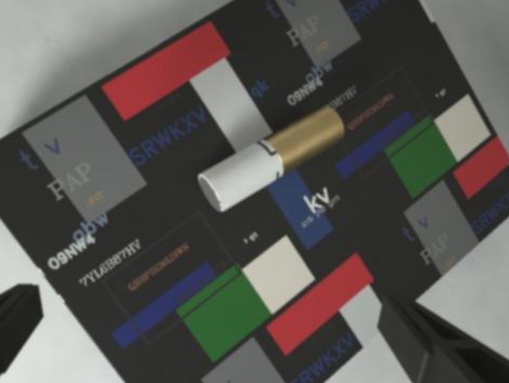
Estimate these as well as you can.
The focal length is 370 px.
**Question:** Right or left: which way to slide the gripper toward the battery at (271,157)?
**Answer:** right

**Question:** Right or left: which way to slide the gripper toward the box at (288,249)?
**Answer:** right

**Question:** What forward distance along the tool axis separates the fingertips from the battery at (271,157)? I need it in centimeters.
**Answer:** 5.7 centimeters

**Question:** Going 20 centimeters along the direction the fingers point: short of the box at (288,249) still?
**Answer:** nope

